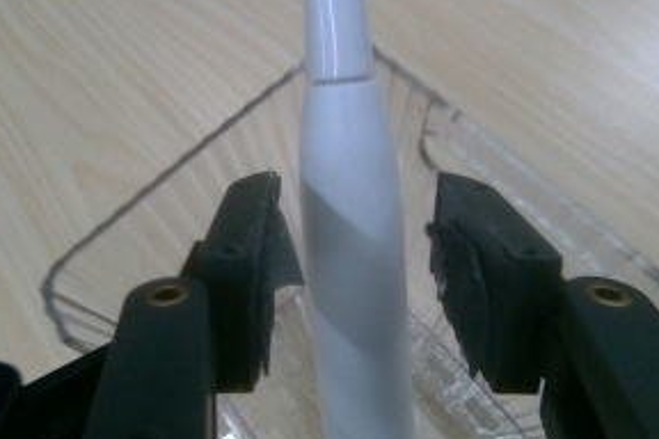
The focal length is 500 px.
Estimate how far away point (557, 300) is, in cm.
7.1
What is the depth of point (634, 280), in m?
0.198
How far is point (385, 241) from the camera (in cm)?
8.9
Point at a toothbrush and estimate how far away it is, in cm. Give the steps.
Location: (348, 170)
Edges: (300, 181), (396, 175)
Size in the image = √((396 − 300)² + (181 − 175)²) = 96 px
True size ≈ 1.7 cm
Depth = focal length × true size ÷ size in the image = 500 × 1.7 ÷ 96 = 8.9 cm
